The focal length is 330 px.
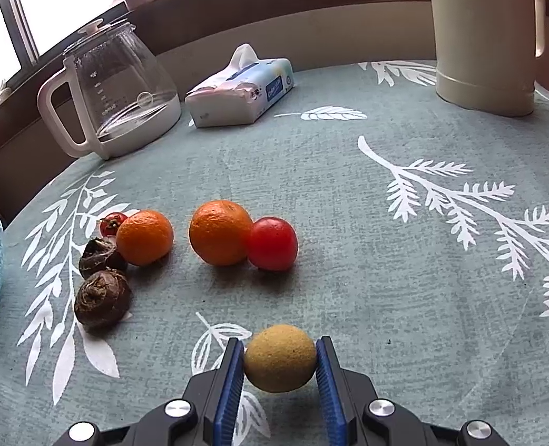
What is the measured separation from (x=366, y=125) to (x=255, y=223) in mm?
163

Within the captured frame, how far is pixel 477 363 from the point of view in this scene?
106 mm

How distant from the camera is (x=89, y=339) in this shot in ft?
0.566

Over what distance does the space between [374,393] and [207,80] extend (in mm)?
407

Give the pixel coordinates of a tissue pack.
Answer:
(241, 93)

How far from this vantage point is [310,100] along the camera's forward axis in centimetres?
37.2

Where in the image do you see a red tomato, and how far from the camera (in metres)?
[271, 243], 0.166 metres

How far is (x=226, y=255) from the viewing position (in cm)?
18.0

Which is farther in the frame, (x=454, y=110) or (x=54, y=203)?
(x=54, y=203)

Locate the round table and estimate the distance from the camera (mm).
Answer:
(440, 243), 159 mm

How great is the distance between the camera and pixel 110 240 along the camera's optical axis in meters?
0.217

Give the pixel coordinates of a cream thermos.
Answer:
[482, 16]

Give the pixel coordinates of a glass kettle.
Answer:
(114,90)

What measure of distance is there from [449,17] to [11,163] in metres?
1.069

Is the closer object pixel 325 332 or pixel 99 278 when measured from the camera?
pixel 325 332

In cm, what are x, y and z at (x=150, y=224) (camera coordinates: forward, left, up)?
(19.9, 7.9, 0.1)

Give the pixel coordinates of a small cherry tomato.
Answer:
[111, 224]

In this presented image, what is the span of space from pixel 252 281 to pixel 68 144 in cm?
37.8

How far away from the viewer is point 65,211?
327mm

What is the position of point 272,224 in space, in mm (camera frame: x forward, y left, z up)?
(170, 1, -1)

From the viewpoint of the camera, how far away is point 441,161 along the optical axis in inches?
8.55

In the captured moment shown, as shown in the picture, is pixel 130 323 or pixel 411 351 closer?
pixel 411 351

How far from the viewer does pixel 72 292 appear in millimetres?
215
